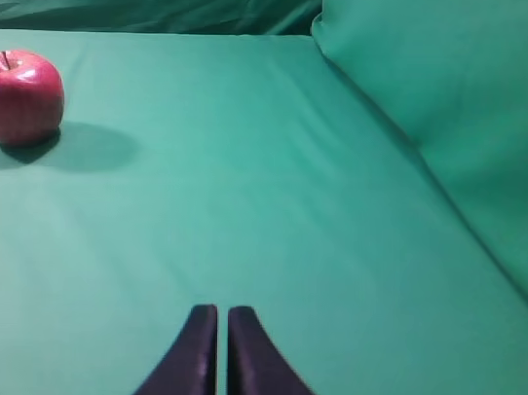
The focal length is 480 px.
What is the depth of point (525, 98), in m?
0.320
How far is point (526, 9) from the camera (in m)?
0.317
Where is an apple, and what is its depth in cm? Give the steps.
Location: (13, 87)
Endpoints: (14, 50), (14, 146)
Span in pixels = 146 - 50 = 96 px
True span ≈ 8.2 cm
Depth = focal length * true span / span in pixels = 480 * 8.2 / 96 = 41.0 cm
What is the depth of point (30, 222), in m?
0.352
